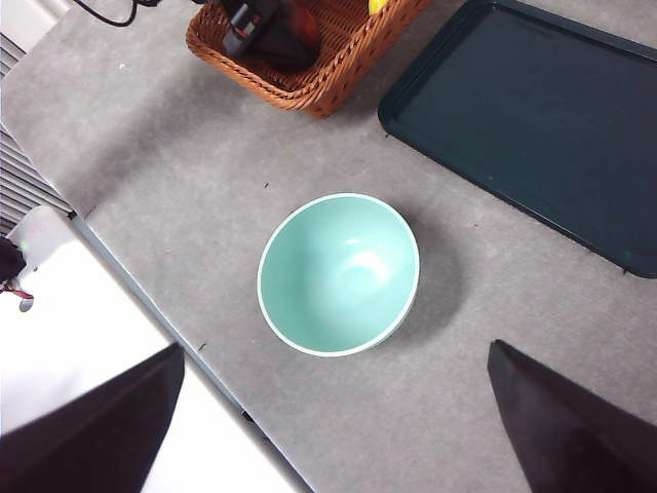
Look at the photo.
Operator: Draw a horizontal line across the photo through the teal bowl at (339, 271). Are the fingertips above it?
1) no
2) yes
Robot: 1
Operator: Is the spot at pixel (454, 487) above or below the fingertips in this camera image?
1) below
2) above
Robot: 1
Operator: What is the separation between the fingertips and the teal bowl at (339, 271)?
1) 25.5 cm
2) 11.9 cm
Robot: 1
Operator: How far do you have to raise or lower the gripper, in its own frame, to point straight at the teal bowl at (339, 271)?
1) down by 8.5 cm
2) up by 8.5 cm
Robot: 1
